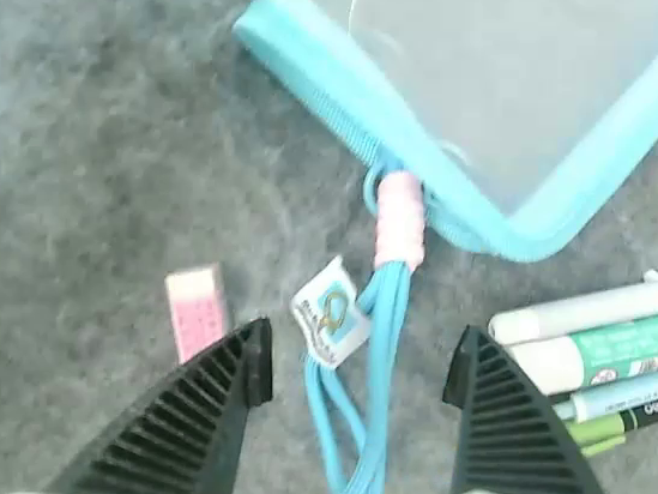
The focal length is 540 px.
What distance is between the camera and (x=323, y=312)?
0.193 meters

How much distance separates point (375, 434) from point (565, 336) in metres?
0.074

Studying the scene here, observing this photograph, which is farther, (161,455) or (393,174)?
(393,174)

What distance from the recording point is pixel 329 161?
189 millimetres

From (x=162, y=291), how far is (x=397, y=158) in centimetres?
9.3

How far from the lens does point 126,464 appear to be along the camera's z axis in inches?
3.30

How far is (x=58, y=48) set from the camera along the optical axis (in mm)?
177

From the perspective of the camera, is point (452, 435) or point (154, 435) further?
point (452, 435)

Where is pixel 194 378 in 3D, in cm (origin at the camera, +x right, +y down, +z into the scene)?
(-2.7, 2.7, 10.9)

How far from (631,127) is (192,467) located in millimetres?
185

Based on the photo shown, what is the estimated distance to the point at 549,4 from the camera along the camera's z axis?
0.191m

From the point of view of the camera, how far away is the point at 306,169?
0.188 m

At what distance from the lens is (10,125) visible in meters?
0.179

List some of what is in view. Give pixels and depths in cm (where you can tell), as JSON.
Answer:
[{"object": "blue pull cord", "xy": [370, 397]}, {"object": "pink eraser", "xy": [198, 312], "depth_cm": 17.6}, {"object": "pens", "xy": [602, 348], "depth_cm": 18.9}, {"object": "small tag", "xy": [331, 314], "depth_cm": 19.3}, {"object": "grey table", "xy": [58, 121], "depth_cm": 18.0}, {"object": "pink bead", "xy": [400, 215], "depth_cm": 17.5}]

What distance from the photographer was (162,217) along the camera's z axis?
0.186 metres

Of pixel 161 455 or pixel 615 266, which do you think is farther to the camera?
pixel 615 266

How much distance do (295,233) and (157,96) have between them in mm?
65

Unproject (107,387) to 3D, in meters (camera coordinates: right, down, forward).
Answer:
(-0.079, 0.050, 0.190)
